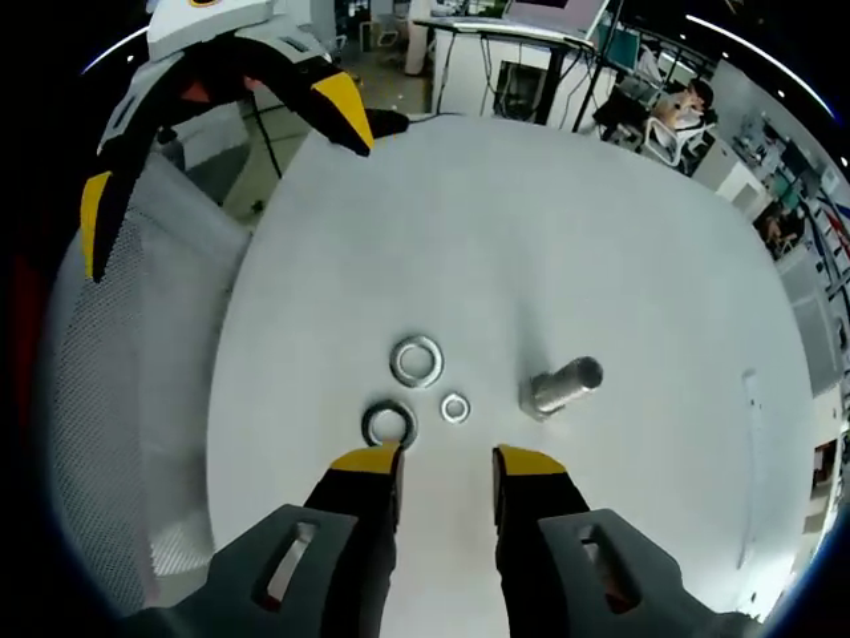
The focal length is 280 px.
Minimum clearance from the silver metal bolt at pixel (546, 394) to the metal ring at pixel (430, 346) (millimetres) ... 53
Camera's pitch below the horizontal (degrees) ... 64
